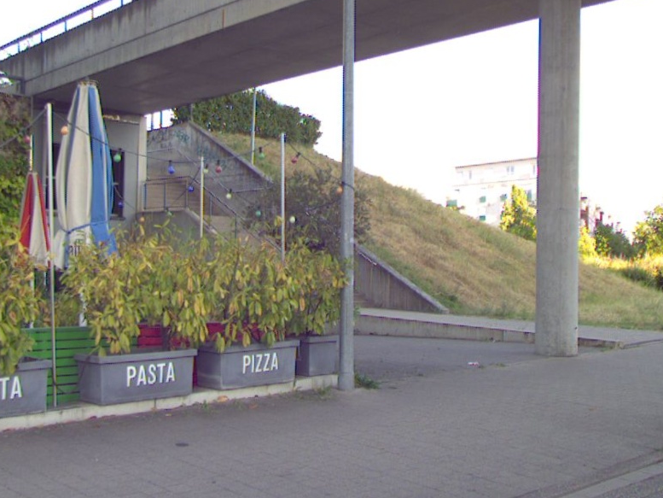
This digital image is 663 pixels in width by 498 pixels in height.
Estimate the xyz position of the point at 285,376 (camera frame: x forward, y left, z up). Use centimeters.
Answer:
(857, 48, -124)

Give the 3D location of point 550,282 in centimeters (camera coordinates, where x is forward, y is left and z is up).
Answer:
(1270, -319, -47)

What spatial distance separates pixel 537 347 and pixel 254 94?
18354 millimetres

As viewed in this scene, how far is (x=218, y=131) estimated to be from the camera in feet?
91.4

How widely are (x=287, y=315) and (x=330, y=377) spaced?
111cm

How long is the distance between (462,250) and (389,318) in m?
9.66

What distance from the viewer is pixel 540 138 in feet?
42.0

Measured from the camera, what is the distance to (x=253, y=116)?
29.5 metres

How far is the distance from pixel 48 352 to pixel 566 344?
26.0 feet

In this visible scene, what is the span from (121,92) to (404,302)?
8781 millimetres

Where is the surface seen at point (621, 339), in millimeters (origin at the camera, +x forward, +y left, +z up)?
(13826, -4571, -1389)

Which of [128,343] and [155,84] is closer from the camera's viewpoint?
[128,343]

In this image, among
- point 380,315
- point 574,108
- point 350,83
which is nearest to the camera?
point 350,83

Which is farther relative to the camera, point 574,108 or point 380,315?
point 380,315

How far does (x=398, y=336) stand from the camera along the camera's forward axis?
15877mm

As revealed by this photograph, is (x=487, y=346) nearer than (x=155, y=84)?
Yes

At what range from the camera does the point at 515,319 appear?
17.8 m

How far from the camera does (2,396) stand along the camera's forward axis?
6.46 meters

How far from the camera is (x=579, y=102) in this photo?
12733 mm

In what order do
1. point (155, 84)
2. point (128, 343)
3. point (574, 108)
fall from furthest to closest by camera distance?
1. point (155, 84)
2. point (574, 108)
3. point (128, 343)

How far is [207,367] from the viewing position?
8.21m

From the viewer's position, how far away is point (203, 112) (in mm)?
27872

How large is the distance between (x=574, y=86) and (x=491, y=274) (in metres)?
12.3
